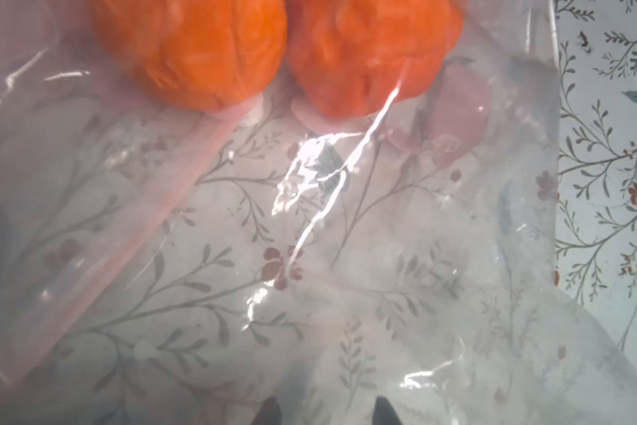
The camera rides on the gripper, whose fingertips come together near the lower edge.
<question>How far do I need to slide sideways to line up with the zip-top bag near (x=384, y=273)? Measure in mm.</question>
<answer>Right 28 mm</answer>
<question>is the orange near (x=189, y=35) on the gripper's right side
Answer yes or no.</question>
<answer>No</answer>
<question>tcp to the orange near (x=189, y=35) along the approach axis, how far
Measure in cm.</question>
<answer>4.0 cm</answer>
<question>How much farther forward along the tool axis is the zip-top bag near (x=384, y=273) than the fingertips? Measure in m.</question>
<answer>0.058 m</answer>
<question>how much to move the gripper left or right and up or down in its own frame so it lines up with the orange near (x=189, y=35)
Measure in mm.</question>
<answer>Left 38 mm and up 96 mm</answer>
